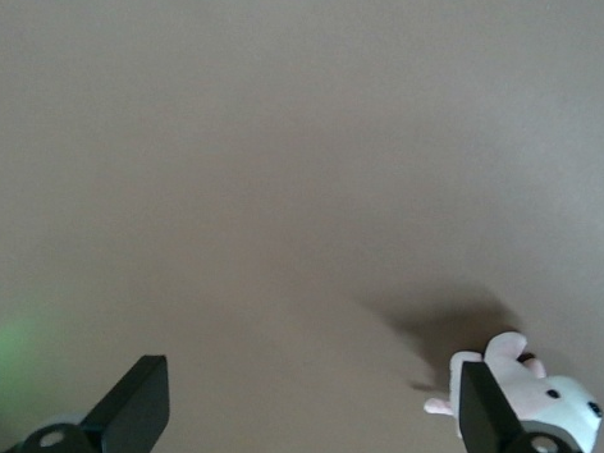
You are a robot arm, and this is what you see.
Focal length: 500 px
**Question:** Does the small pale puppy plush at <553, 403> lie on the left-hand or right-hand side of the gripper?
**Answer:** The small pale puppy plush at <553, 403>? right.

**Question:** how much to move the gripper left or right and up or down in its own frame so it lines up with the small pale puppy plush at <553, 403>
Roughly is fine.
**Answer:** Move 7 in to the right and 5 in down.

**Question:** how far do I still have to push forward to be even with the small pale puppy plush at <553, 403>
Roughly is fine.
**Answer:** 10 in or so.

